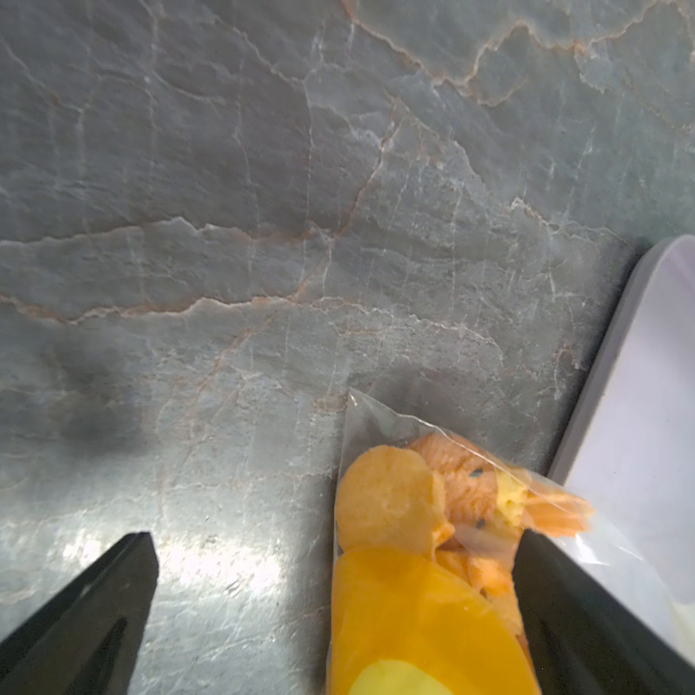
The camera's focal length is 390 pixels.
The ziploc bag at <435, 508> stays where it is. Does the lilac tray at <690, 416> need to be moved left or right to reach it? left
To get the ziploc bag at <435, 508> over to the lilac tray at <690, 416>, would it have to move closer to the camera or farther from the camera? farther
